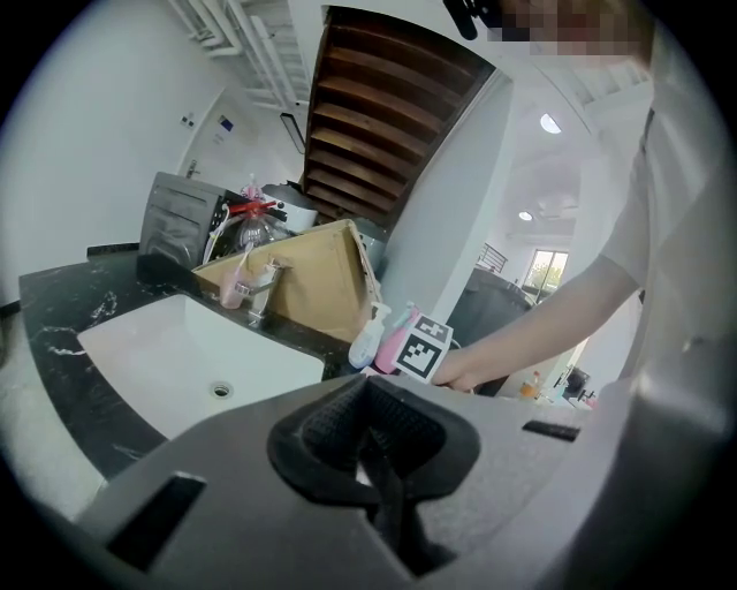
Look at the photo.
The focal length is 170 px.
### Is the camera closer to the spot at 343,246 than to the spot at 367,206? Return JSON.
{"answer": true}

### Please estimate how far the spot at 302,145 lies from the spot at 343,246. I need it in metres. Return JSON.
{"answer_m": 3.822}

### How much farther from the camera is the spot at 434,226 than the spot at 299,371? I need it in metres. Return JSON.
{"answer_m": 0.730}

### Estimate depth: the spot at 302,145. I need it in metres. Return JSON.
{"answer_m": 2.722}

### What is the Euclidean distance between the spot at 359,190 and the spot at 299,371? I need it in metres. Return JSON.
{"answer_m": 2.350}

